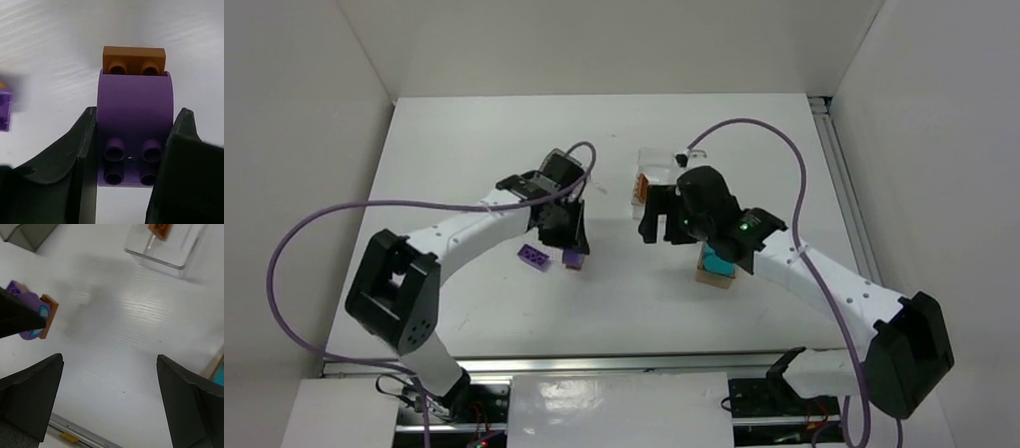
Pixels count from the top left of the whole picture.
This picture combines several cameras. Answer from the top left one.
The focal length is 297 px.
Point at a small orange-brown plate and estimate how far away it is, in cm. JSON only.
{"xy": [134, 60], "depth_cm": 14.7}
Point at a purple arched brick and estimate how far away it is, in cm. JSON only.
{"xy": [135, 96], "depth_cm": 12.4}
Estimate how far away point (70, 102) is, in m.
0.226
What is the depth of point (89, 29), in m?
0.203
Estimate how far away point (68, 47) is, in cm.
20.6
